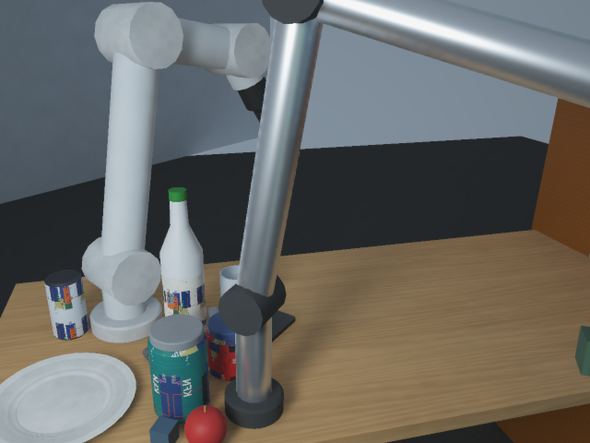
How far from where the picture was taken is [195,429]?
68.3 centimetres

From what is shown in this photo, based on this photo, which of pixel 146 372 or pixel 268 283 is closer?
pixel 268 283

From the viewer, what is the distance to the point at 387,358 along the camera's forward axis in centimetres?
92.4

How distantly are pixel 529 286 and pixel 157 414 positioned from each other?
2.881ft

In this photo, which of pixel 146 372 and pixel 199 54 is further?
pixel 199 54

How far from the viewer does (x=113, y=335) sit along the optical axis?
925 millimetres

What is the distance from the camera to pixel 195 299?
89.1 cm

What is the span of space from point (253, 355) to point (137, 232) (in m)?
0.345

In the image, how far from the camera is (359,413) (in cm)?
79.0

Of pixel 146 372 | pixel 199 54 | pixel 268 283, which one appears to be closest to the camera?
pixel 268 283

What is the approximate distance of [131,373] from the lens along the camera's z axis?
32.83 inches

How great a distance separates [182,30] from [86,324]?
1.908 feet

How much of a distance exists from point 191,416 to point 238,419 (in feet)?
0.261

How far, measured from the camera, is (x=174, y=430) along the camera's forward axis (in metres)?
0.711

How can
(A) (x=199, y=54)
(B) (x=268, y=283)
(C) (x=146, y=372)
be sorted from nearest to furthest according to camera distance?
(B) (x=268, y=283)
(C) (x=146, y=372)
(A) (x=199, y=54)

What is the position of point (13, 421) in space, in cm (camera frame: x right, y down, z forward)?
(-42.4, 30.1, 73.3)

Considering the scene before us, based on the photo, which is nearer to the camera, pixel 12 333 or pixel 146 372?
pixel 146 372

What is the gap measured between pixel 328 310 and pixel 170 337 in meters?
0.437

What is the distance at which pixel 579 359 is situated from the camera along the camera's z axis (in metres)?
0.557

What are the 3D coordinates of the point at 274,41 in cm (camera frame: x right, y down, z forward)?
(-2.3, -20.0, 56.2)

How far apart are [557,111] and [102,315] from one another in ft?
4.143

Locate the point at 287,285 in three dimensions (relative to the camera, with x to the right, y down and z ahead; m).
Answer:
(-0.019, 0.148, 1.169)

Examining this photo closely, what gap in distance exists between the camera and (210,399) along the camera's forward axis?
0.806 metres
